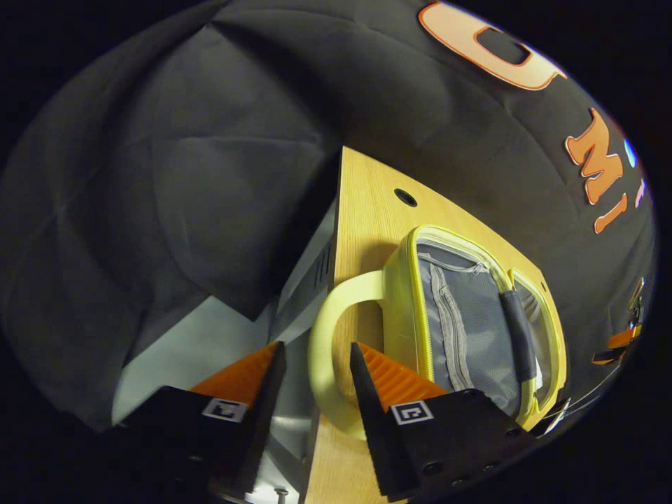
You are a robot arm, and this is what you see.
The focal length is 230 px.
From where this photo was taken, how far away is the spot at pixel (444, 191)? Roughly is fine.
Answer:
Approximately 53cm.
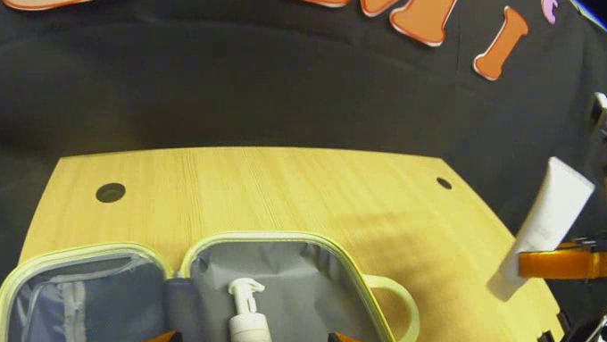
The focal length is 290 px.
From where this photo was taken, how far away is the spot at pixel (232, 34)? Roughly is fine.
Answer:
Approximately 41cm.
